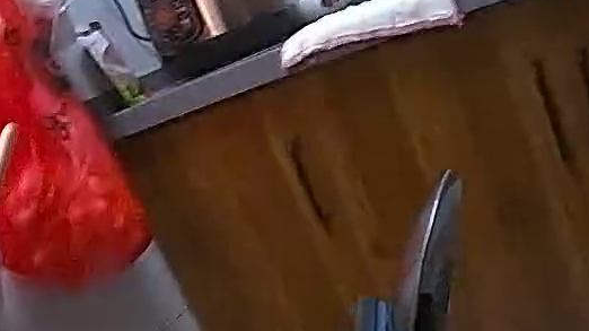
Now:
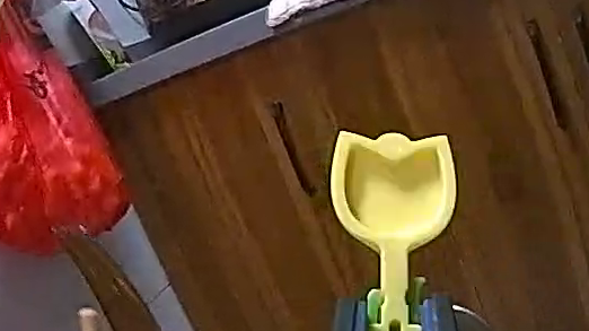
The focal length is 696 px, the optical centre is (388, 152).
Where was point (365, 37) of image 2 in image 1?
[375, 76]
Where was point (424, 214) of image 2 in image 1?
moved
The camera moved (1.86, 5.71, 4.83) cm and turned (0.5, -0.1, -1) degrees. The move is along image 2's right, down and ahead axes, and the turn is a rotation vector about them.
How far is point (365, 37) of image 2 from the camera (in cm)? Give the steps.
In image 1: (375, 76)
Lens distortion: small
Without the rotation = (375, 76) rotated by (-0.5, 0.1, 1) degrees = (378, 82)
Shift in y = 82 - 37 = 45 px
Pixels from centre = 82 - 152 = -70 px
Depth = (focal length · move down - pixels from centre · move ahead) / shift = (696 · 5.71 - (-70) · 4.83) / 45 = (3974.16 - (-338.1)) / 45 = 4312.26 / 45 = 95.8 cm
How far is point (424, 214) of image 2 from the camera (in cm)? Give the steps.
In image 1: it moved, so can't triangulate
Depth ≈ 14.2 cm
